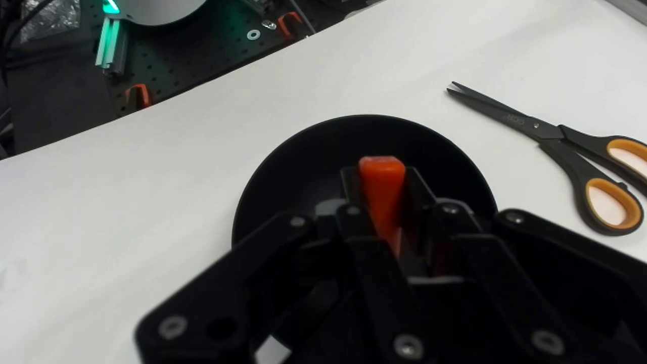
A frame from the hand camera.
Q1. Locate the dark board and estimate the distance from the camera (cm). (Use NOT_FOUND if it's out of view.)
A1. x=186, y=61, 49.2cm

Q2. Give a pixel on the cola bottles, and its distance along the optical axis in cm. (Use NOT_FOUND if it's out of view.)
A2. NOT_FOUND

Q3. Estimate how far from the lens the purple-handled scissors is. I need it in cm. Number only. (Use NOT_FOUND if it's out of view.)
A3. NOT_FOUND

